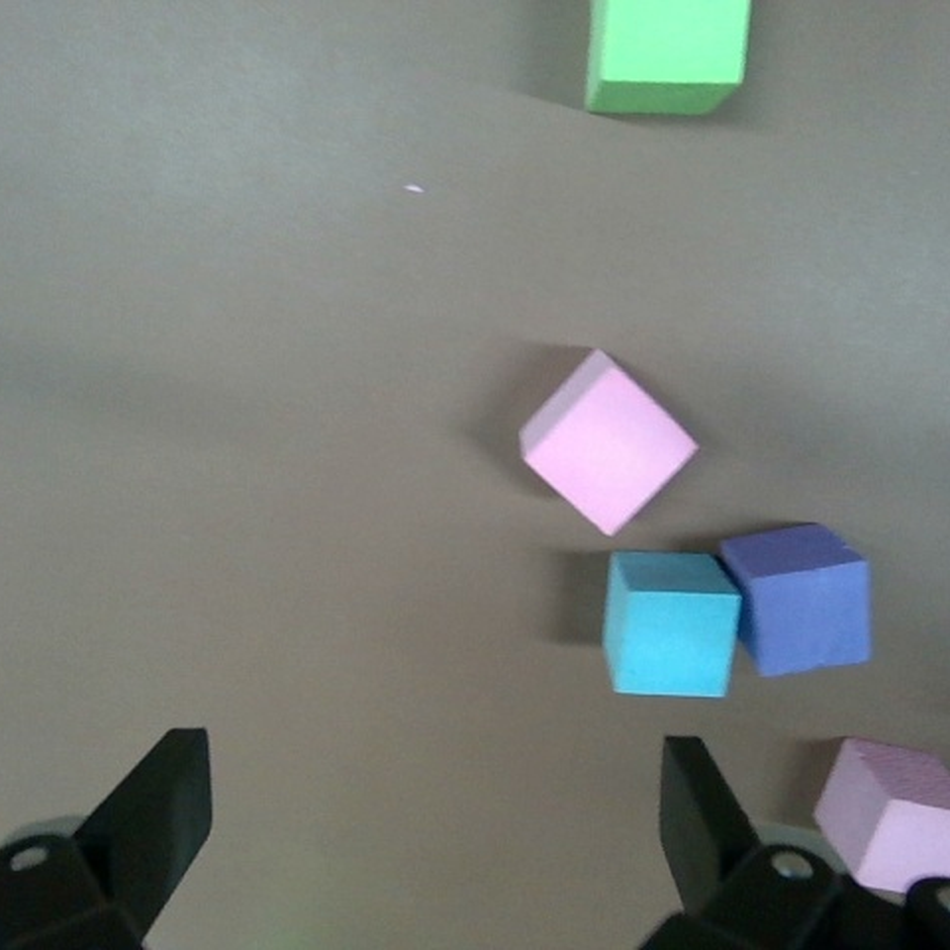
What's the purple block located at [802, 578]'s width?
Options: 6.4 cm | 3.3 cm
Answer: 6.4 cm
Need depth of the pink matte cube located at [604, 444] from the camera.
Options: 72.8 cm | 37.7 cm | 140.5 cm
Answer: 37.7 cm
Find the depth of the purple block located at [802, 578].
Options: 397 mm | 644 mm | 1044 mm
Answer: 397 mm
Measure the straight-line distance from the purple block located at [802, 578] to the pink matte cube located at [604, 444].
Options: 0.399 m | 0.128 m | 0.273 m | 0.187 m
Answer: 0.128 m
